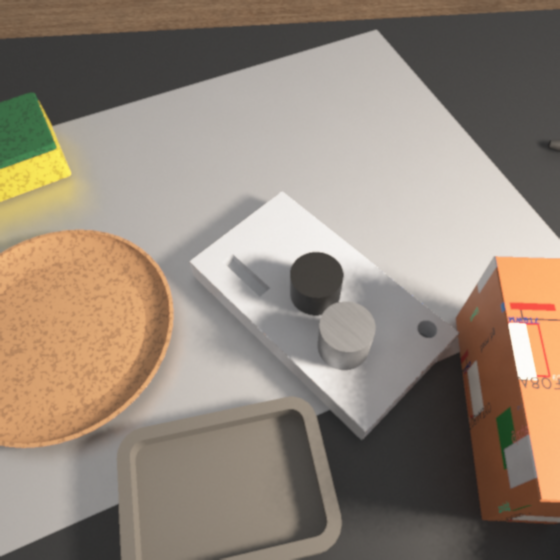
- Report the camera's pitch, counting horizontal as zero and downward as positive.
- 60°
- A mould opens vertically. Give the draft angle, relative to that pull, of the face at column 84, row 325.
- 90°
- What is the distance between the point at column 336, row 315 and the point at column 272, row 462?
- 4 in
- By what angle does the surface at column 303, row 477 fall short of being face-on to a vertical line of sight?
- 0°
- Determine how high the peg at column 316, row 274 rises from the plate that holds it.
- 1 in
